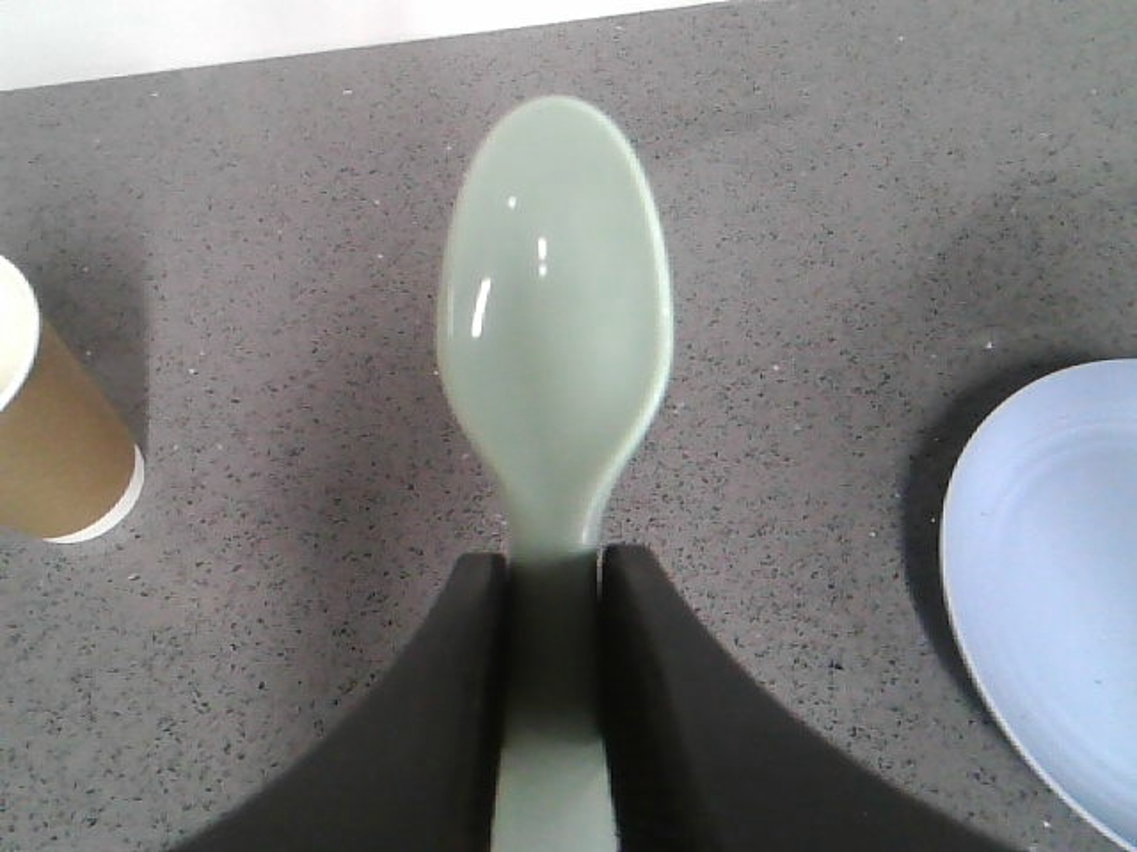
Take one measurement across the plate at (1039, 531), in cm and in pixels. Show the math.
Real size ≈ 17.0 cm
Endpoints: (1039, 380), (1039, 773)
Size in the image = 773 − 380 = 393 px
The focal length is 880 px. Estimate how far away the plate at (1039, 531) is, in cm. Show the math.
Depth = focal length × real size ÷ size in the image = 880 × 17.0 ÷ 393 = 38.1 cm
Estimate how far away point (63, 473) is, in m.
0.349
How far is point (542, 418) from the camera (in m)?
0.125
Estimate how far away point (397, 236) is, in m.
0.478
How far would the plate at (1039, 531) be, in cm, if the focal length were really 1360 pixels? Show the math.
Depth = focal length × real size ÷ size in the image = 1360 × 17.0 ÷ 393 = 58.8 cm
